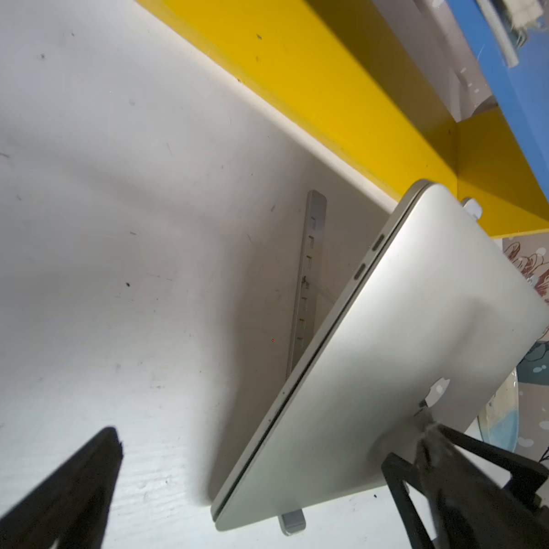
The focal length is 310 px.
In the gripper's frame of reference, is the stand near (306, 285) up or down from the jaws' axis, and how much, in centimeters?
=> Down by 4.5 centimeters.
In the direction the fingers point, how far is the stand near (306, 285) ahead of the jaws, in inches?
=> 6.6 inches.
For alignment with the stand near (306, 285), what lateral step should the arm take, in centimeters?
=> Right by 2.9 centimeters.
